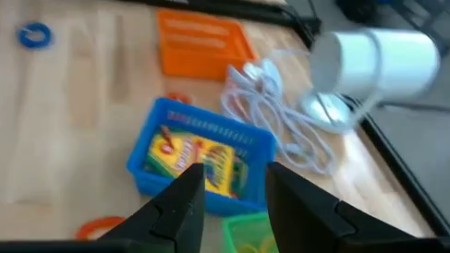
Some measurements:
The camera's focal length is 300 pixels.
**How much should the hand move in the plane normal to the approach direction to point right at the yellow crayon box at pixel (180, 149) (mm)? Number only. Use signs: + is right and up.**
-49, -89

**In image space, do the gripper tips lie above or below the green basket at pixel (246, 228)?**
above

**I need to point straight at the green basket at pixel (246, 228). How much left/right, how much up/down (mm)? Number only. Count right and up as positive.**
+22, -144

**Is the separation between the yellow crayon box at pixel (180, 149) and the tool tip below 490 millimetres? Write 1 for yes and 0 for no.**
1

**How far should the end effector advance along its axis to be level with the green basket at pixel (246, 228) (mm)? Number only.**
153

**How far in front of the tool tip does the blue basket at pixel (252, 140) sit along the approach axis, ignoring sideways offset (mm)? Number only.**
256

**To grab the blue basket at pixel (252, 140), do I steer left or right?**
right

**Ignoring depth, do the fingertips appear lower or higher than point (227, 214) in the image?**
higher

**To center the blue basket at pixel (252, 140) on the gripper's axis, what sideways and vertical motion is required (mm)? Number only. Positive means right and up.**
+38, -92

